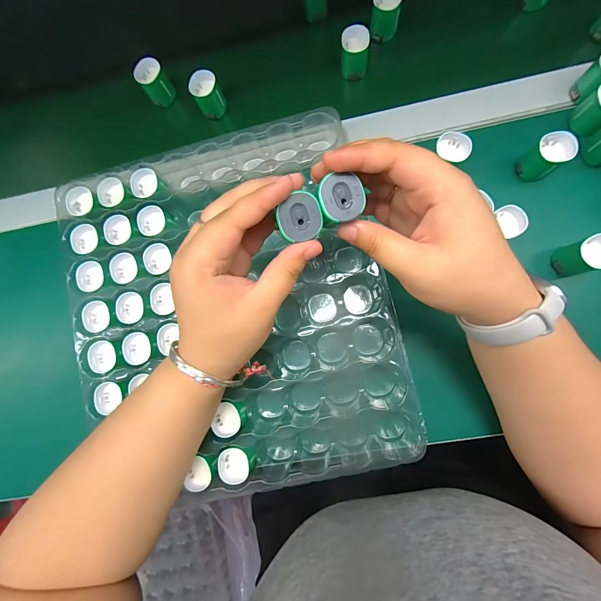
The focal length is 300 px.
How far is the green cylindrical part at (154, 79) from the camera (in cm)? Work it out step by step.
Endpoints: (138, 61), (172, 104)
Actual span ≈ 6.2 cm
Apparent span = √((172 - 138)² + (104 - 61)²) = 55 px
Distance from the camera = focal length · actual span / apparent span = 300 · 6.2 / 55 = 33.8 cm
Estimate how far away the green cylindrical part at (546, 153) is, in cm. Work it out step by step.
Endpoints: (516, 175), (576, 137)
Actual span ≈ 6.7 cm
Apparent span = √((576 - 516)² + (175 - 137)²) = 71 px
Distance from the camera = focal length · actual span / apparent span = 300 · 6.7 / 71 = 28.3 cm
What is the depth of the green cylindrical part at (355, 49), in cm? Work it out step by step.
Endpoints: (355, 24), (355, 80)
Actual span ≈ 6.0 cm
Apparent span = 80 - 24 = 56 px
Distance from the camera = focal length · actual span / apparent span = 300 · 6.0 / 56 = 32.1 cm
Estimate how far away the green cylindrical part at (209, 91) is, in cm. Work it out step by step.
Endpoints: (196, 70), (217, 119)
Actual span ≈ 6.0 cm
Apparent span = √((217 - 196)² + (119 - 70)²) = 53 px
Distance from the camera = focal length · actual span / apparent span = 300 · 6.0 / 53 = 34.0 cm
